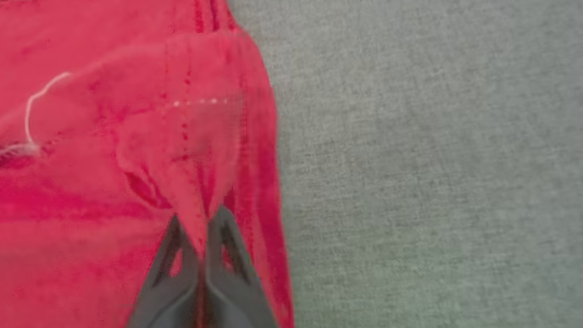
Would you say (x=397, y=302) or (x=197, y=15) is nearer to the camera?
(x=397, y=302)

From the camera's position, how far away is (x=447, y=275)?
0.472ft

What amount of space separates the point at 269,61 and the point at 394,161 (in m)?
0.068

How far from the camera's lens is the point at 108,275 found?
0.455 ft

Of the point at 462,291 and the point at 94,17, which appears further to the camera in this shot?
the point at 94,17

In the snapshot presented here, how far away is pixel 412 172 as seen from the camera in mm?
159

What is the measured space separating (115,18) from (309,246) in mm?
150

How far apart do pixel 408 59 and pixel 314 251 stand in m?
0.087

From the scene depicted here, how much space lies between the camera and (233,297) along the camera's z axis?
7.5cm

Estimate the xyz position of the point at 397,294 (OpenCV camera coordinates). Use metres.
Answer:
(0.032, 0.040, 0.142)

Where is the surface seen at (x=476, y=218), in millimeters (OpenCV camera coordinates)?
(57, 17, 150)

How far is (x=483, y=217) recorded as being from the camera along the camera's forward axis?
0.493ft

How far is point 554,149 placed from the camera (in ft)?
0.521

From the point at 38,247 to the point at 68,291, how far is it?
0.074 feet

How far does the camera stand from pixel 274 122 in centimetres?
17.1

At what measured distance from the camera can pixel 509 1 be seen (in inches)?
7.50
